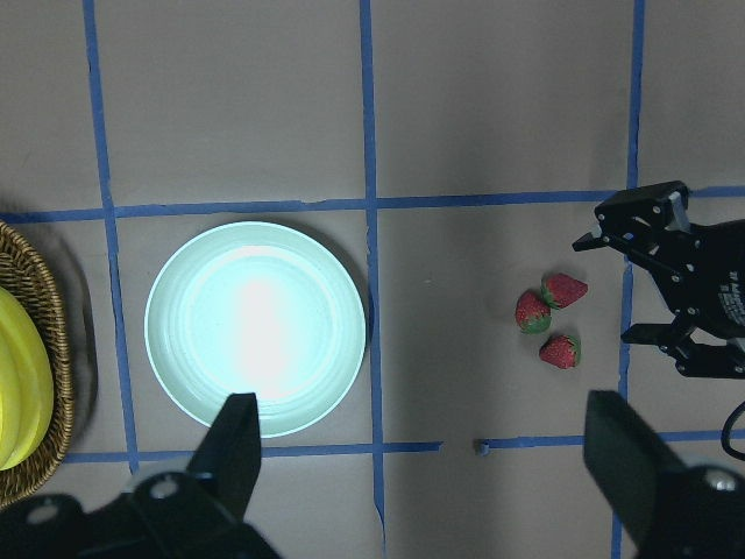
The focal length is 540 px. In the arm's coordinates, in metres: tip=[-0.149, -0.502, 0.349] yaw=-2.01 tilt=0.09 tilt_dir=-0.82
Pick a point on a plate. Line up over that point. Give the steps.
Plate: at (254, 309)
Spot straight below the gripper: (390, 275)
Offset right in the picture ≈ -0.125 m
Offset up in the picture ≈ -0.029 m
Picture right, in the arm's axes = (cos(yaw), sin(yaw)) = (cos(-2.01), sin(-2.01)) = (-0.425, -0.905)
Picture up, in the arm's axes = (-sin(yaw), cos(yaw)) = (0.905, -0.425)
Move = offset right × picture right + offset up × picture up = -0.125 × (-0.425, -0.905) + (-0.029) × (0.905, -0.425) = (0.027, 0.125) m
Goal = tip + move = (-0.149, -0.502) + (0.027, 0.125) = (-0.122, -0.377) m
Distance to move = √(0.027² + 0.125²) = 0.128 m
Lined up before the move (within 0.02 m)? 0.128 ≥ 0.02, so no
